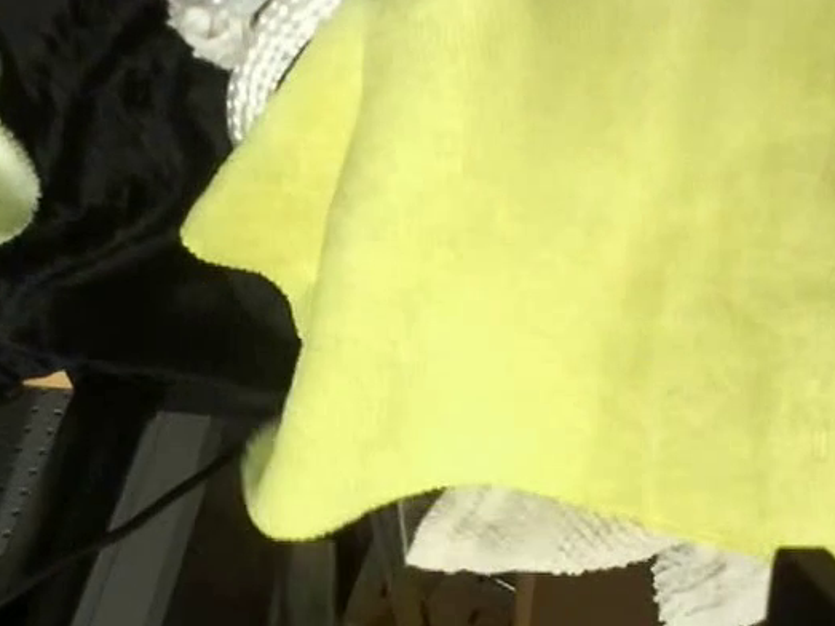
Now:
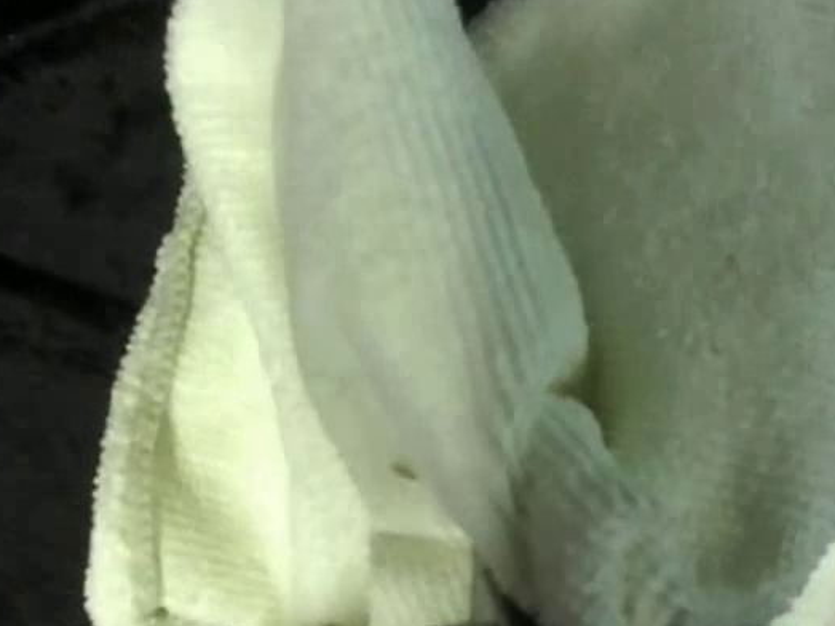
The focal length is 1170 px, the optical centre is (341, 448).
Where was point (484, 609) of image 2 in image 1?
moved
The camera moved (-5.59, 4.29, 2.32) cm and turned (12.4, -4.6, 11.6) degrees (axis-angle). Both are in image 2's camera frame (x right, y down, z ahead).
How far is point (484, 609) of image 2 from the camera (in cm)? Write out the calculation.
Match in image 1: it moved, so can't triangulate
Depth: about 14.5 cm
